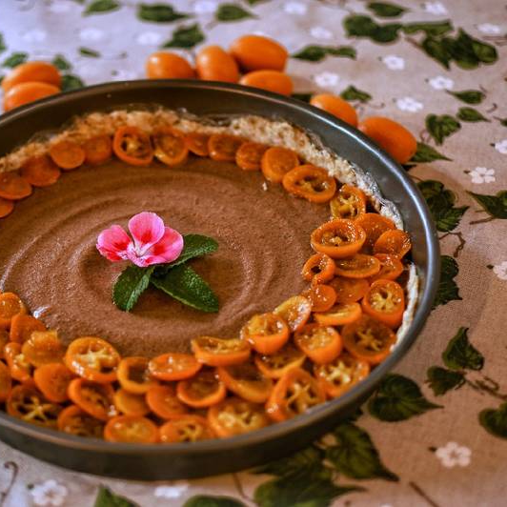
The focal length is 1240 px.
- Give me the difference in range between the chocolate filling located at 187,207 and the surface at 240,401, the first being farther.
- Around 0.091 m.
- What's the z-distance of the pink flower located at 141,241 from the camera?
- Around 0.553 m.
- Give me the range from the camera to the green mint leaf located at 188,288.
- Around 0.535 m.
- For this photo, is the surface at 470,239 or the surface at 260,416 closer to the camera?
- The surface at 260,416.
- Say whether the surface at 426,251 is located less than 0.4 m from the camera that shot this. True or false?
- False.
